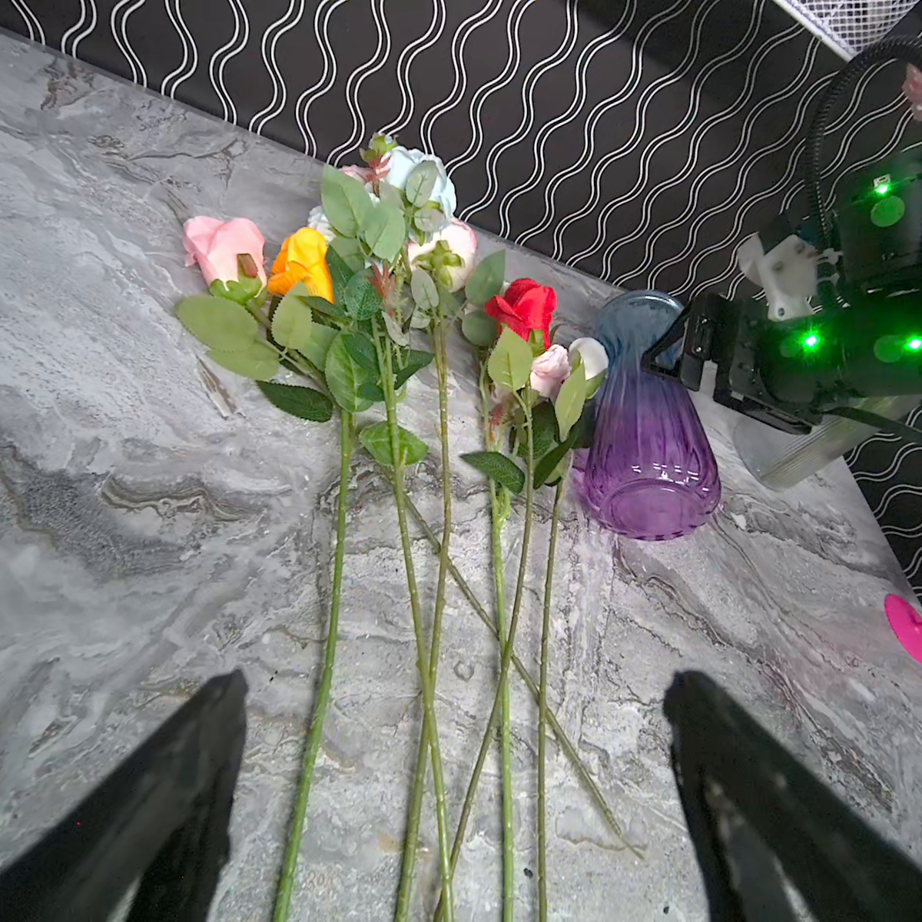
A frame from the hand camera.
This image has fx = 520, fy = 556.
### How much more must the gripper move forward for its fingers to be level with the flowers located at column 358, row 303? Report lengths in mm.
341

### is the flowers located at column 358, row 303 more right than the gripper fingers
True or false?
false

